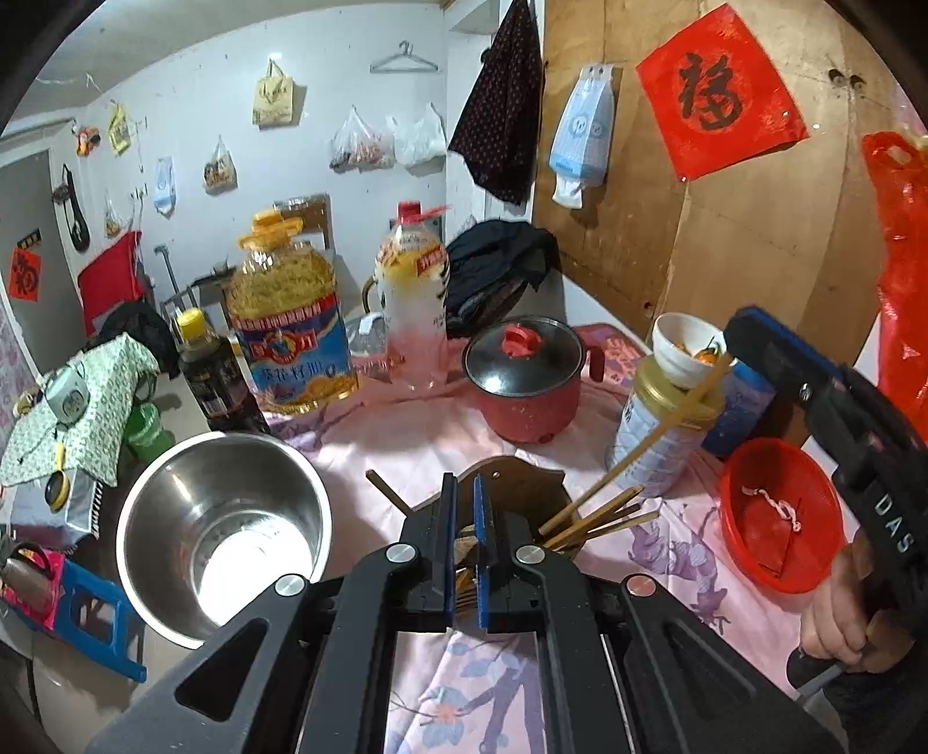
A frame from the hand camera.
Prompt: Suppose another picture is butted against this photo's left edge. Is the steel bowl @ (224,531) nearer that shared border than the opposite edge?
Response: Yes.

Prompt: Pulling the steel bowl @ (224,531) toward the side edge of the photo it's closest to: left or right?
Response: Left.

